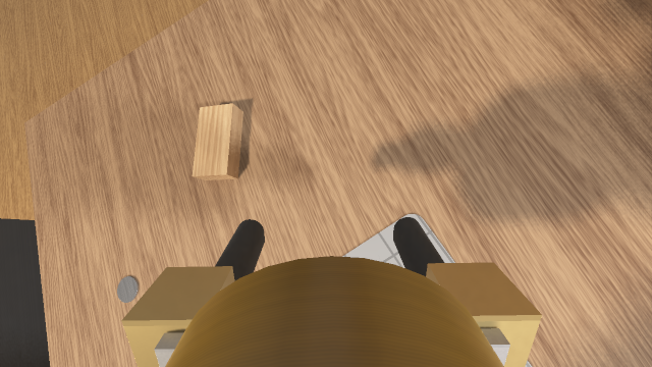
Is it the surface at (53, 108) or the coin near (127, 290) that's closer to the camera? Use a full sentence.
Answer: Weighing the surface at (53, 108) against the coin near (127, 290) for camera distance, the nearer is the coin near (127, 290).
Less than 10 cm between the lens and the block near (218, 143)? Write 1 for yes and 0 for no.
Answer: 0
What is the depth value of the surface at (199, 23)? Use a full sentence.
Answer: In camera coordinates, the surface at (199, 23) has a depth of 327 mm.
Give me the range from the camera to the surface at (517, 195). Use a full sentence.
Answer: Measured from the camera, the surface at (517, 195) is 208 mm away.
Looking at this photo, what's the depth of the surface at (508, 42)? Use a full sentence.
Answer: From where the picture was taken, the surface at (508, 42) is about 231 mm away.
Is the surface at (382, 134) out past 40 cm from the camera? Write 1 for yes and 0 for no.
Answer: 0
